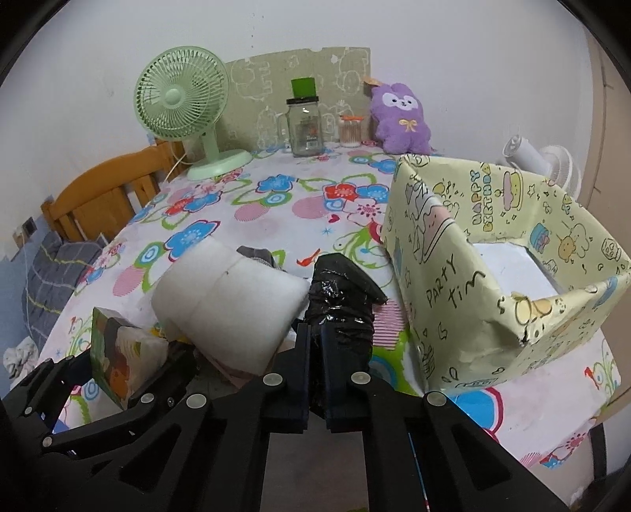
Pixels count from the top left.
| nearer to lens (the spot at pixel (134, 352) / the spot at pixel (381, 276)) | The spot at pixel (134, 352). |
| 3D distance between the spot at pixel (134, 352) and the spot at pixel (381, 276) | 19.6 cm. |
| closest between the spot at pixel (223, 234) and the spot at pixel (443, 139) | The spot at pixel (223, 234). |
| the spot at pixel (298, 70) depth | 47.1 cm. |
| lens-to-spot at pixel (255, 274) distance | 15.6 cm. |
